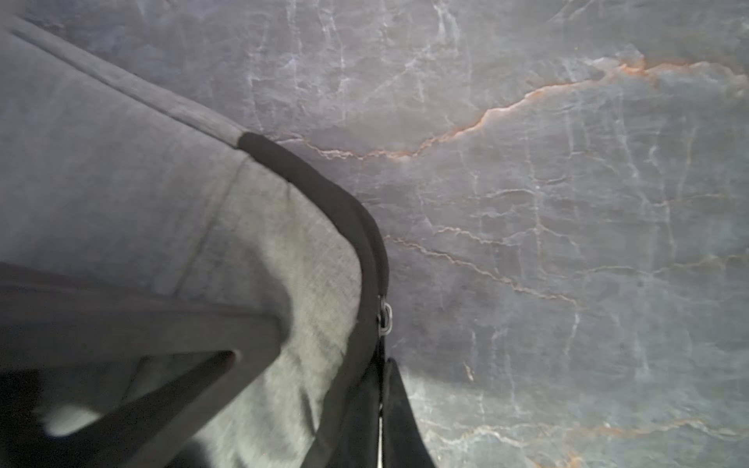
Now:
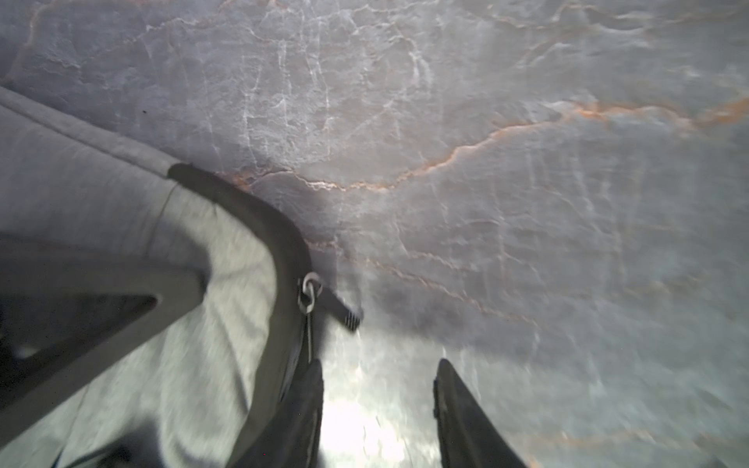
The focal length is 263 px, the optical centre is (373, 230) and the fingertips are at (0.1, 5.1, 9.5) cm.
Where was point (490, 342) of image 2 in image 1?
[524, 324]
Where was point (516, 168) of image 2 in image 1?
[554, 132]
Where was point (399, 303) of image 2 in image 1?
[423, 282]
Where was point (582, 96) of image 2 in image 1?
[627, 51]
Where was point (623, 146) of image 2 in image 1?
[672, 106]
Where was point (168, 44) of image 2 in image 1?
[163, 1]
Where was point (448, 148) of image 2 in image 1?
[478, 111]
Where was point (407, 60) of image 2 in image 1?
[432, 14]
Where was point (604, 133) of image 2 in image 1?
[650, 93]
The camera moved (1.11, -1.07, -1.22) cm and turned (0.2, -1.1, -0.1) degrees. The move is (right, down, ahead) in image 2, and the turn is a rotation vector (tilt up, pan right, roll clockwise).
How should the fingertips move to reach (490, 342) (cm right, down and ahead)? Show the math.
Match in image 1: (524, 324)
Lens distortion: small
Corrected for the turn = (524, 324) rotated by (-0.2, 1.1, 0.1) degrees = (531, 326)
Disparity in x = 531 - 490 = 41 px
Pixels from centre = 531 - 373 = 158 px
Depth = (focal length * move right - pixels from centre * move ahead) / disparity = (263 * 1.11 - 158 * (-1.22)) / 41 = (291.93 - (-192.76)) / 41 = 484.69 / 41 = 11.8 cm
Right of the camera ≈ 5.3 cm
Down from the camera ≈ 4.7 cm
Offset = (right, down, depth) - fingertips = (5.3, 4.7, 11.8) - (0.1, 5.1, 9.5) = (5.2, -0.4, 2.3) cm
Between the fingers? no
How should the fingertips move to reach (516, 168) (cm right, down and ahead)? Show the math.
Match in image 1: (554, 132)
Lens distortion: small
Corrected for the turn = (554, 132) rotated by (-0.2, 1.1, 0.1) degrees = (561, 132)
Disparity in x = 561 - 516 = 45 px
Pixels from centre = 561 - 373 = 188 px
Depth = (focal length * move right - pixels from centre * move ahead) / disparity = (263 * 1.11 - 188 * (-1.22)) / 45 = (291.93 - (-229.36)) / 45 = 521.29 / 45 = 11.6 cm
Right of the camera = (x - centre x) * depth / focal length = (516 - 373) * 11.6 / 263 = 6.3 cm
Down from the camera = (y - centre y) * depth / focal length = (168 - 230) * 11.6 / 263 = -2.7 cm
Offset = (right, down, depth) - fingertips = (6.3, -2.7, 11.6) - (0.1, 5.1, 9.5) = (6.2, -7.8, 2.1) cm
Between the fingers? no
